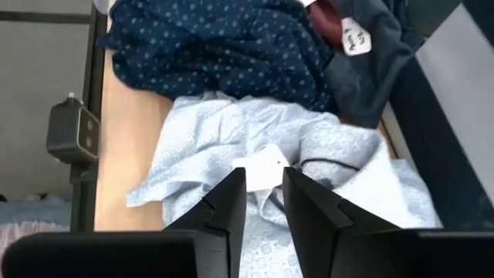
end effector approach distance the white tag: 10.5 centimetres
